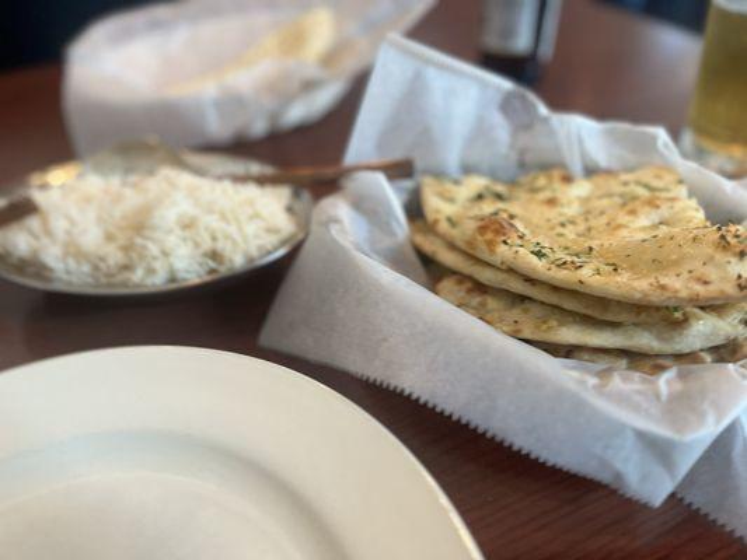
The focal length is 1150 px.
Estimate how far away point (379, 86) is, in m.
0.75
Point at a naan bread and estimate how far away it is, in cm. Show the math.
Position in the image: (536, 286)
Edges: (412, 241), (681, 319)
Apparent size = √((681 − 412)² + (319 − 241)²) = 280 px
Actual size ≈ 14.5 cm
Distance from the camera = focal length × actual size ÷ apparent size = 1150 × 14.5 ÷ 280 = 59.6 cm
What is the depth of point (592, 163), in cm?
75.0
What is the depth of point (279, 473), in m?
0.53
